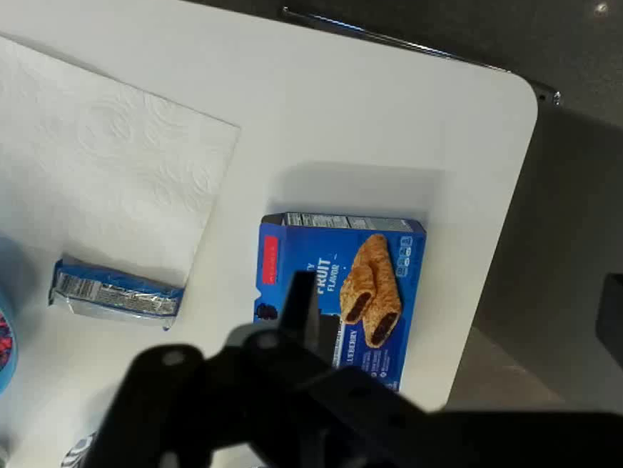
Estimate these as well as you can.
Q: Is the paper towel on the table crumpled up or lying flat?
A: Lying flat
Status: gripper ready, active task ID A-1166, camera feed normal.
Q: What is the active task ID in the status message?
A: A-1166
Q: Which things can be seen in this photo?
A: A blue snack box, a wrapped bar, a paper towel, part of a blue container with red things in it, a white table and a black gripper.
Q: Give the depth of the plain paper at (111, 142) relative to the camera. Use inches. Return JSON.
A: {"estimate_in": 19.8}
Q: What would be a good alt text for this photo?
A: A black gripper hovers over a white table with snack packaging and a paper towel on it.
